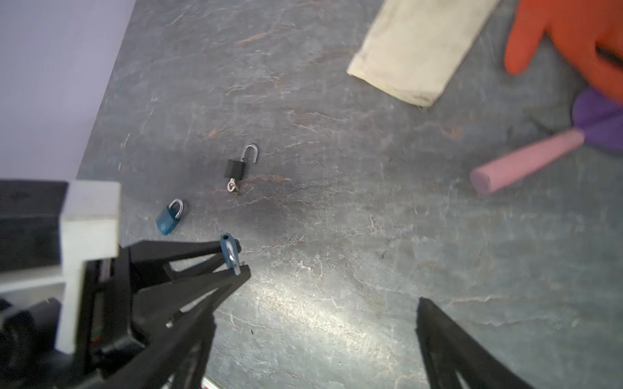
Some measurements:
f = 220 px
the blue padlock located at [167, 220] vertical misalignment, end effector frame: down 13.9 cm
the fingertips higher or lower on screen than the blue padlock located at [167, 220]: lower
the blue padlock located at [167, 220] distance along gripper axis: 26.4 cm
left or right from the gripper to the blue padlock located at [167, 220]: left
